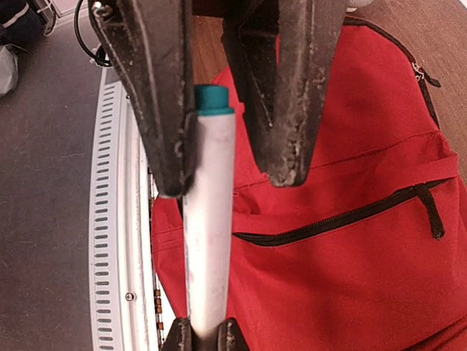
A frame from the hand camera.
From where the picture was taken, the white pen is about 0.07 m away.
